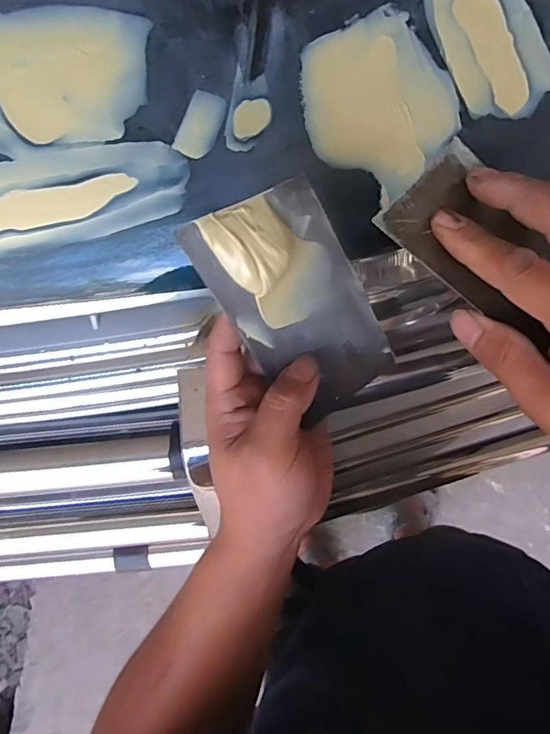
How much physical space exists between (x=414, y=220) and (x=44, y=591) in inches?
58.65

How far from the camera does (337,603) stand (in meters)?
0.477

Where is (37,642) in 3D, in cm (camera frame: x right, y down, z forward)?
(-64.2, 74.3, 136.4)

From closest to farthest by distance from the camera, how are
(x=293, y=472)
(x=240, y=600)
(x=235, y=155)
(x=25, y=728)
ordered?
(x=293, y=472) < (x=240, y=600) < (x=235, y=155) < (x=25, y=728)

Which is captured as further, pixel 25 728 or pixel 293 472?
pixel 25 728

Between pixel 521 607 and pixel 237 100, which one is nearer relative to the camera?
pixel 237 100

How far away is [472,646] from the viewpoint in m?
0.460

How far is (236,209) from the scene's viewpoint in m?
0.233

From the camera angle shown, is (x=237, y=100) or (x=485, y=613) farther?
(x=485, y=613)

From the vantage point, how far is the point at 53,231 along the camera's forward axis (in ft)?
1.048

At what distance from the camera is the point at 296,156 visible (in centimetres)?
31.3

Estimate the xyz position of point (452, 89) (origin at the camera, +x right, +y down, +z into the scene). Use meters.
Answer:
(0.122, -0.191, 0.317)

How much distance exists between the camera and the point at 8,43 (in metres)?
0.314

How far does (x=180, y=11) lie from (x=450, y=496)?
1343mm

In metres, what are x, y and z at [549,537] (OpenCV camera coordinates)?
(0.783, 0.483, 1.378)

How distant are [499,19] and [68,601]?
1513 mm

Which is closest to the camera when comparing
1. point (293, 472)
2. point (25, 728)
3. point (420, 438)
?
point (293, 472)

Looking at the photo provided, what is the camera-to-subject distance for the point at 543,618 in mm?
450

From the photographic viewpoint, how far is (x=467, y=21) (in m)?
0.320

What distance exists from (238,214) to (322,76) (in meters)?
0.154

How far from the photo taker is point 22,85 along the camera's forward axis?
313mm

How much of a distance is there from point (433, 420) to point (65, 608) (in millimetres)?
1223

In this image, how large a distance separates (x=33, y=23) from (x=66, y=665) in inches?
57.96
